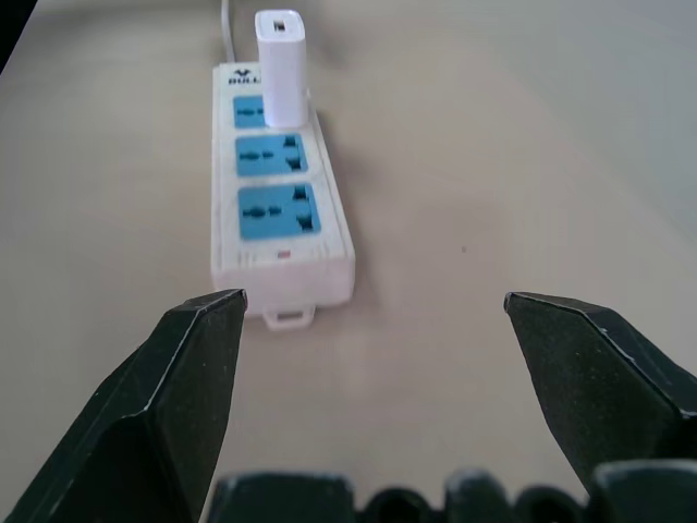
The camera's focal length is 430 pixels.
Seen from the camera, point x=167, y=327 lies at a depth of 7 cm.
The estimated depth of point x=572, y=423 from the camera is 8 cm.
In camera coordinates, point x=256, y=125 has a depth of 23 cm.
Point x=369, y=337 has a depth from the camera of 18 cm.
